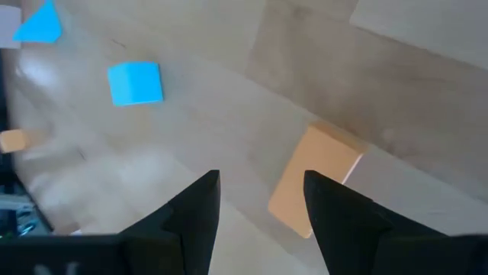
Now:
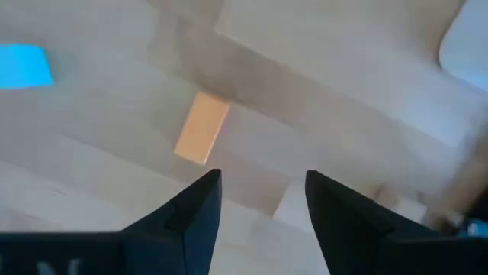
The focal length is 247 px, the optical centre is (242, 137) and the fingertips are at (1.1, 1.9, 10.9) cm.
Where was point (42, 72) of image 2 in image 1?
[152, 90]
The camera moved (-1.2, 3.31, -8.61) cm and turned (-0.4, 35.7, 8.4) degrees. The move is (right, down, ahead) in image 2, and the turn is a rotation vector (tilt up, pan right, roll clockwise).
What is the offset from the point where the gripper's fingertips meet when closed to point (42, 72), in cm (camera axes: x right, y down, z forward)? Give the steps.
In image 1: (152, 90)
Lens distortion: small
Without the rotation = (152, 90) rotated by (0.4, -35.7, -8.4) degrees = (-134, 95)
Parallax in x = -134 - 42 = -176 px
Pixels from centre = -134 - 242 = -376 px
Depth = (focal length * move right - pixels from centre * move ahead) / parallax = (247 * (-1.2) - (-376) * (-8.61)) / (-176) = (-296.4 - 3237.36) / (-176) = -3533.76 / (-176) = 20.1 cm
Right of the camera ~ -16.6 cm
Down from the camera ~ -5.4 cm
From the fingertips = (right, down, depth) - fingertips = (-16.6, -5.4, 20.1) - (1.1, 1.9, 10.9) = (-17.7, -7.3, 9.2) cm
Between the fingers? no
